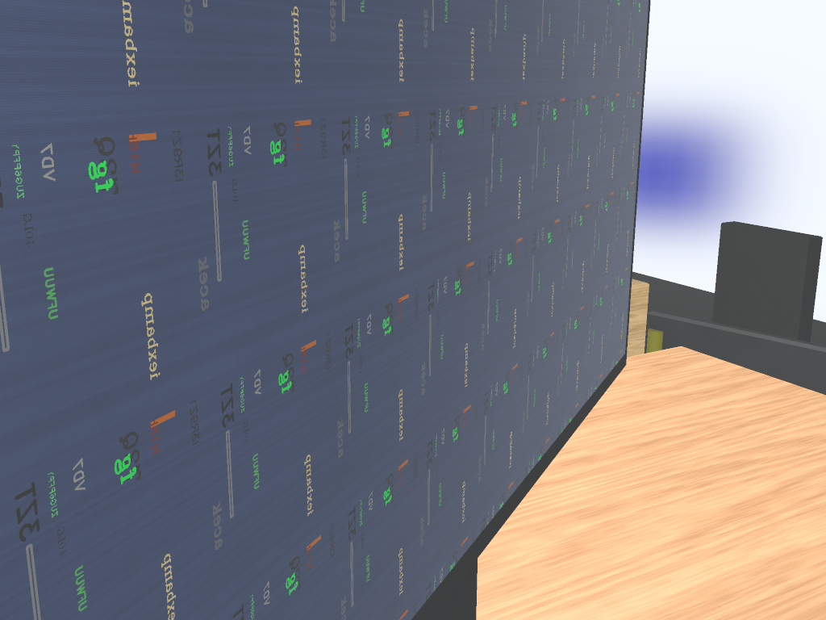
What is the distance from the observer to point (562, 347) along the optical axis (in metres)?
0.471

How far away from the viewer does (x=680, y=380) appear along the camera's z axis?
40.38 inches

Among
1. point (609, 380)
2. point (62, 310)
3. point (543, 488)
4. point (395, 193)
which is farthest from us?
point (543, 488)

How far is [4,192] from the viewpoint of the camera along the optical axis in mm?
144

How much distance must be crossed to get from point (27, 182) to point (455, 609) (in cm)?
30.1

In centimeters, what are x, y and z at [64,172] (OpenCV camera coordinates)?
(-6.0, -2.4, 15.4)

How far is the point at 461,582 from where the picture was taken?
39.8 centimetres

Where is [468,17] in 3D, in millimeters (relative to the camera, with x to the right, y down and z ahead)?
(19, -100, 307)

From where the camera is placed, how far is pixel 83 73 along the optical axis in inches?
6.13

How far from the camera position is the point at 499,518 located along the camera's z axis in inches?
15.99

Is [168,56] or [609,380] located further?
[609,380]

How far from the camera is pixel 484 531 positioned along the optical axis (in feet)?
1.273

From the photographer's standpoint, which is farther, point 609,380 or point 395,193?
point 609,380

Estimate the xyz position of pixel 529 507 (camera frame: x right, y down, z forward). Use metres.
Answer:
(0.094, 0.159, 0.725)

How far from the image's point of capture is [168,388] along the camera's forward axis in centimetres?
18.6

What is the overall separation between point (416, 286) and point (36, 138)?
160 mm

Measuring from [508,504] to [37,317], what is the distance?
0.978 feet

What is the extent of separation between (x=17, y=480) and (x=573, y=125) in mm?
346

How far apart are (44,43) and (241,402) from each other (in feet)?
0.304

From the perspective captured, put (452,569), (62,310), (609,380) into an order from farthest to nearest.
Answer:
(609,380) → (452,569) → (62,310)

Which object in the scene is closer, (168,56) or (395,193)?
(168,56)

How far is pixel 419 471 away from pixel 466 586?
0.116 m

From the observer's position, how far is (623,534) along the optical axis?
2.239ft
